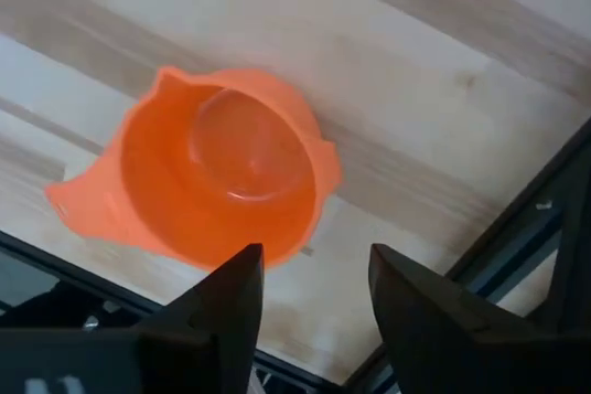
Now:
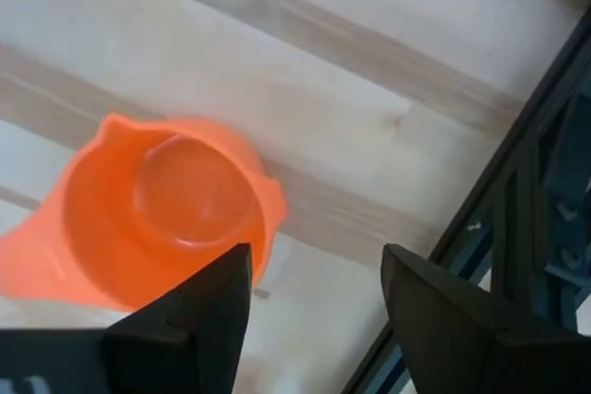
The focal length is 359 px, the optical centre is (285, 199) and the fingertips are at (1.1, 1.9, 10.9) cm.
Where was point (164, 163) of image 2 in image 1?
[219, 115]
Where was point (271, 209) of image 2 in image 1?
[323, 173]
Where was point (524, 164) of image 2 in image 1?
out of view
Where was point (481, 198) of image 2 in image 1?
[557, 175]
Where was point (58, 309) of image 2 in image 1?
[120, 246]
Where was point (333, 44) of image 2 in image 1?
out of view
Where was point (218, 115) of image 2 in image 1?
[276, 67]
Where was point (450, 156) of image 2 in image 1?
[530, 125]
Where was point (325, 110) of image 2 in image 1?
[391, 67]
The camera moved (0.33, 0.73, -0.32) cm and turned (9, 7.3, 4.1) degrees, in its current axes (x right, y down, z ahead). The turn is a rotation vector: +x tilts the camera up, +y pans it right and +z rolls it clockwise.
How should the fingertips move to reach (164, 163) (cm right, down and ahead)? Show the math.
In image 1: (219, 115)
Lens distortion: small
Corrected for the turn = (219, 115) rotated by (-9, -7.3, -4.1) degrees = (168, 178)
Disparity in y = 178 − 163 = 15 px
Pixels from centre = 178 − 199 = -21 px
Depth = (focal length × move down − pixels from centre × move ahead) ÷ disparity = (359 × 0.73 − (-21) × (-0.32)) ÷ 15 = (262.07 − 6.72) ÷ 15 = 255.35 ÷ 15 = 17.0 cm
Right of the camera = (x − centre x) × depth ÷ focal length = (164 − 285) × 17.0 ÷ 359 = -5.7 cm
Down from the camera = (y − centre y) × depth ÷ focal length = (163 − 199) × 17.0 ÷ 359 = -1.7 cm
Offset = (right, down, depth) − fingertips = (-5.7, -1.7, 17.0) − (1.1, 1.9, 10.9) = (-6.8, -3.6, 6.1) cm
Would closing now pinch that exact spot? no
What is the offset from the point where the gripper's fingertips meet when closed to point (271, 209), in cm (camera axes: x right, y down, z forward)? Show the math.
In image 1: (323, 173)
Lens distortion: small
Corrected for the turn = (323, 173) rotated by (-9, -7.3, -4.1) degrees = (277, 229)
Disparity in y = 229 − 209 = 20 px
Pixels from centre = 229 − 199 = 30 px
Depth = (focal length × move down − pixels from centre × move ahead) ÷ disparity = (359 × 0.73 − 30 × (-0.32)) ÷ 20 = (262.07 − (-9.6)) ÷ 20 = 271.67 ÷ 20 = 13.6 cm
Right of the camera = (x − centre x) × depth ÷ focal length = (271 − 285) × 13.6 ÷ 359 = -0.5 cm
Down from the camera = (y − centre y) × depth ÷ focal length = (209 − 199) × 13.6 ÷ 359 = 0.4 cm
Offset = (right, down, depth) − fingertips = (-0.5, 0.4, 13.6) − (1.1, 1.9, 10.9) = (-1.6, -1.5, 2.7) cm
Would closing now pinch that exact spot? no
